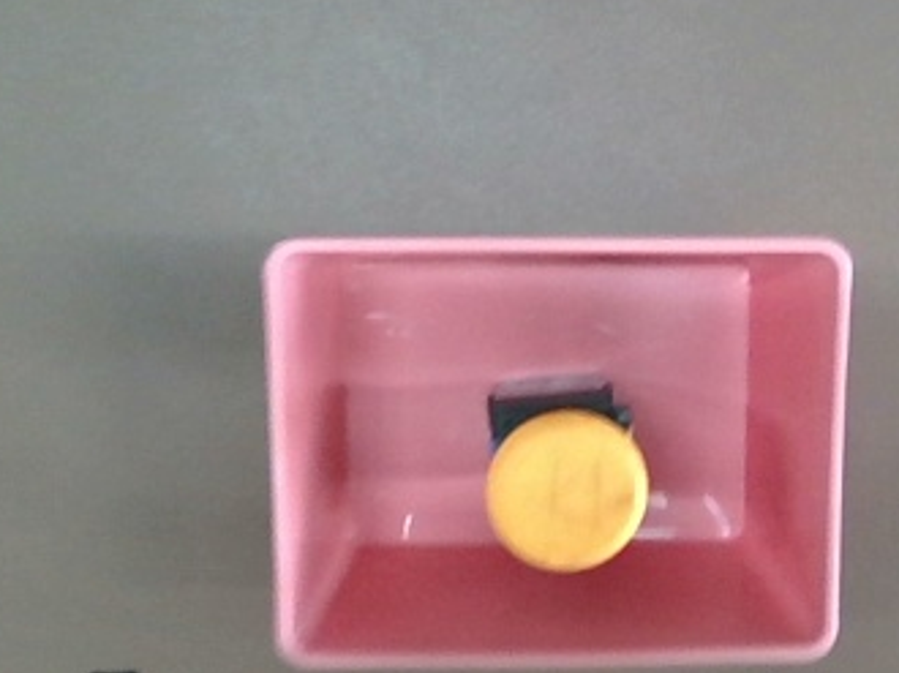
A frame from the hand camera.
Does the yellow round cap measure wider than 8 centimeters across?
Nope.
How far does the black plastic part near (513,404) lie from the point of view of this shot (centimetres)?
30.8
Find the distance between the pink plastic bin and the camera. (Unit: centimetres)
33.6
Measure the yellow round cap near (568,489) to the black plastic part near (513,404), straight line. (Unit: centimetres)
5.6
